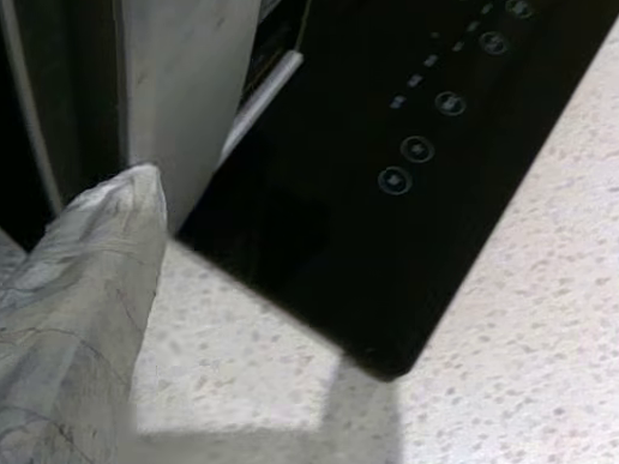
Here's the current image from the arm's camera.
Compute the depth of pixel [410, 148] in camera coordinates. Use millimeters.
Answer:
Maybe 313 mm.
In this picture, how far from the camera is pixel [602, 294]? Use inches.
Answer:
Approximately 11.9 in.
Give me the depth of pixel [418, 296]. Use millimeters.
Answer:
About 286 mm from the camera.
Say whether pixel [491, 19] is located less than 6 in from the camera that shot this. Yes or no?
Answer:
no
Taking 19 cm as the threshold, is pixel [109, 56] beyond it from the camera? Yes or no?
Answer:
no
